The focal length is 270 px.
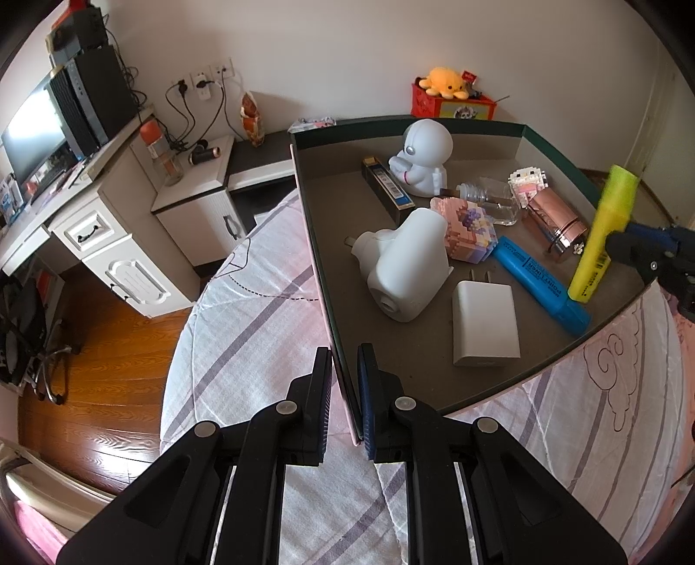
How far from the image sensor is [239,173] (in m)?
0.82

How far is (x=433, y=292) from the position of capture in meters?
0.15

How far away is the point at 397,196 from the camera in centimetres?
20.0

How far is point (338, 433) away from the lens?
5.30 inches

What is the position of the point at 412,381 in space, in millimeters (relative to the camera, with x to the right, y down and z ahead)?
(40, 54, 142)

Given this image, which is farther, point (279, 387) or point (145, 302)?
point (145, 302)

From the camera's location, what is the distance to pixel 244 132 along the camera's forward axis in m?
0.94

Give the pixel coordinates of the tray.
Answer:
(315, 241)

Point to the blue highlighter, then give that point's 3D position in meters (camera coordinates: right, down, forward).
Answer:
(539, 282), at (0.145, -0.002, 0.157)

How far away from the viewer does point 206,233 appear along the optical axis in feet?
2.97

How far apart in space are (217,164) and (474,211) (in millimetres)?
910

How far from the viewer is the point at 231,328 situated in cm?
17.2

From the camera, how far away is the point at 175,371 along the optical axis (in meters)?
0.16

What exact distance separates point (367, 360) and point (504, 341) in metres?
0.09

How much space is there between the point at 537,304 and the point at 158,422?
117.0 centimetres

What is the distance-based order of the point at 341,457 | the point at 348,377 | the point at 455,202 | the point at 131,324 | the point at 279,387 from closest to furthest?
the point at 348,377
the point at 341,457
the point at 279,387
the point at 455,202
the point at 131,324

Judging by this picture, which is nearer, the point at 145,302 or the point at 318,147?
the point at 318,147

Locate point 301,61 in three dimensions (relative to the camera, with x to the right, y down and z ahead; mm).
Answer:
(-152, -857, 751)

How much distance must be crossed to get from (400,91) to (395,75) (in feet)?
0.29
